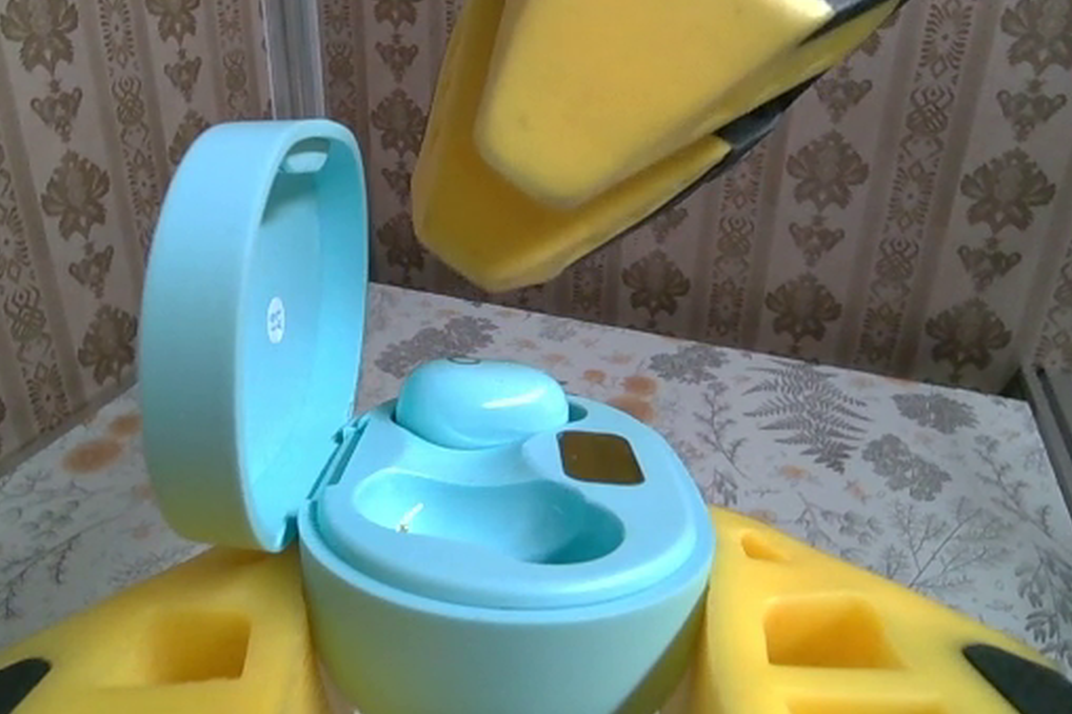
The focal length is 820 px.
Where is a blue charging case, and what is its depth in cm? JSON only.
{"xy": [510, 649], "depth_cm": 6.1}
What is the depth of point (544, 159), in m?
0.096
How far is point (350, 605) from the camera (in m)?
0.065
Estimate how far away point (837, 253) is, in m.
0.743
